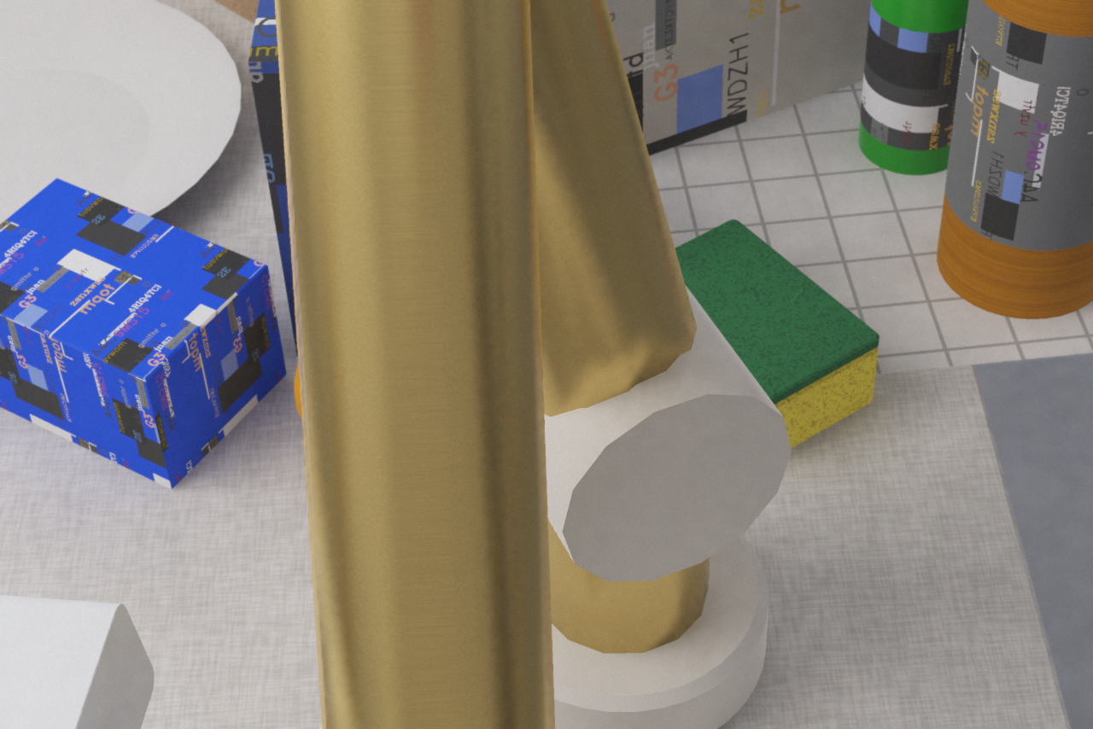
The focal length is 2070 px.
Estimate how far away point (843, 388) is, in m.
0.85
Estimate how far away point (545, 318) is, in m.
0.62
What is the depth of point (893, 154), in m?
0.97
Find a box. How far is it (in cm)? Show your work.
Position in the image: (131, 331)
Edge pixels: (82, 446), (173, 226)
Span in the image = sqrt((173 - 82)^2 + (446 - 226)^2) = 238 px
True span ≈ 10.0 cm
Distance = focal length * true span / span in the image = 2070 * 10.0 / 238 = 87.0 cm
